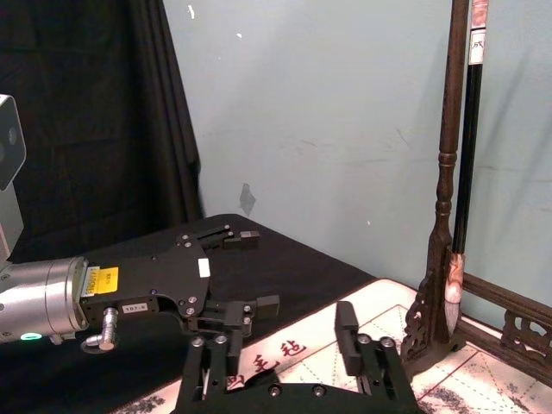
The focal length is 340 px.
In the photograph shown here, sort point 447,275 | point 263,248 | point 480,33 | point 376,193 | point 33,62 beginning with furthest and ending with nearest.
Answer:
point 33,62 > point 263,248 > point 376,193 > point 447,275 > point 480,33

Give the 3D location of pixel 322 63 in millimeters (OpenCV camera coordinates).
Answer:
(64, -206, 479)

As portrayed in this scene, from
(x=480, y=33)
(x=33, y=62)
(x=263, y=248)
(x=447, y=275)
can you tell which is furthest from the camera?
(x=33, y=62)

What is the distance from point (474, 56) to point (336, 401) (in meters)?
0.222

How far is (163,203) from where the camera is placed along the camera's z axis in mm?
809

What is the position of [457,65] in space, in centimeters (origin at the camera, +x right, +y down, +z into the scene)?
(13.0, -10.3, 24.2)

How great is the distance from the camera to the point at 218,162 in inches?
29.78

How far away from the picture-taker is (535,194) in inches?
12.91

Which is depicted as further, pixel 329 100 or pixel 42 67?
pixel 42 67

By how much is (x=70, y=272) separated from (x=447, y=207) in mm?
301

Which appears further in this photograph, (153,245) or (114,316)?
(153,245)

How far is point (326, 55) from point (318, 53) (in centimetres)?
1.5

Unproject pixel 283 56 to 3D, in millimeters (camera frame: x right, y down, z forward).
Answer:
(10, -238, 529)

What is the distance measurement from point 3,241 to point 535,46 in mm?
442

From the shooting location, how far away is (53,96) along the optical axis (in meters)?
0.651

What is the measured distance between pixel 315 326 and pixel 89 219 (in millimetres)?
573

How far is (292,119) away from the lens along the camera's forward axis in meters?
0.551

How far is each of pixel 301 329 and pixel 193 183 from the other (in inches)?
20.84

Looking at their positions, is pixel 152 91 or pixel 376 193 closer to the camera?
pixel 376 193

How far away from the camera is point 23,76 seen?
0.615 metres

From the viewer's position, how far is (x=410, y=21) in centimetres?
37.5

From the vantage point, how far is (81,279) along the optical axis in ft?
0.821

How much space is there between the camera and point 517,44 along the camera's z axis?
312 mm
